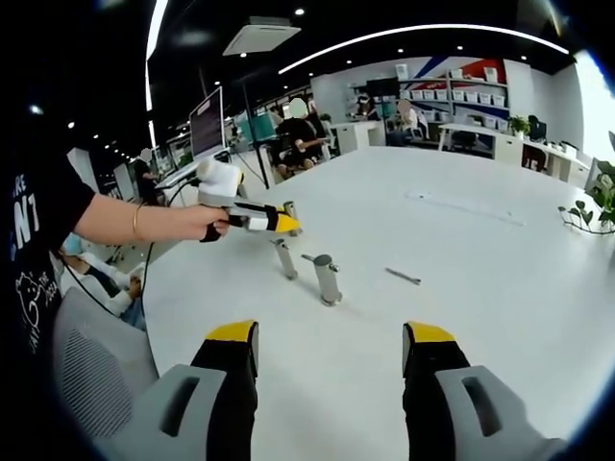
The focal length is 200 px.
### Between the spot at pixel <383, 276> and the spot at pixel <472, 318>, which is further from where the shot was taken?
the spot at pixel <383, 276>

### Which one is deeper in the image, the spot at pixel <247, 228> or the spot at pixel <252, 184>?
the spot at pixel <252, 184>

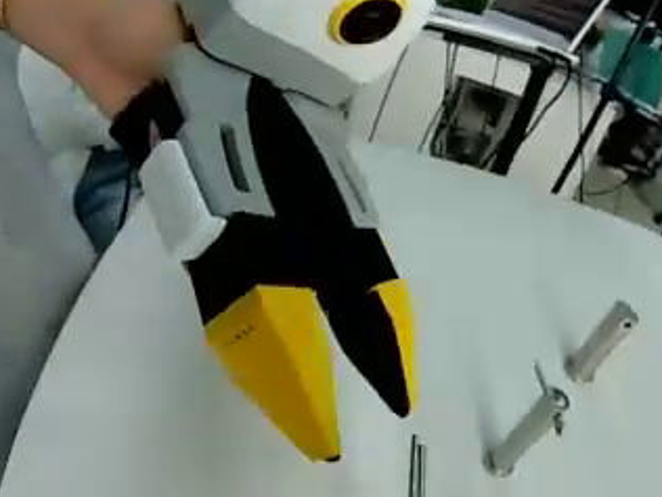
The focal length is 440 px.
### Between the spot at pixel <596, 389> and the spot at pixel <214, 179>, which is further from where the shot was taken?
the spot at pixel <596, 389>

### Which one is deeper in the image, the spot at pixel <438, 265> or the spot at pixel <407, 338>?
the spot at pixel <438, 265>

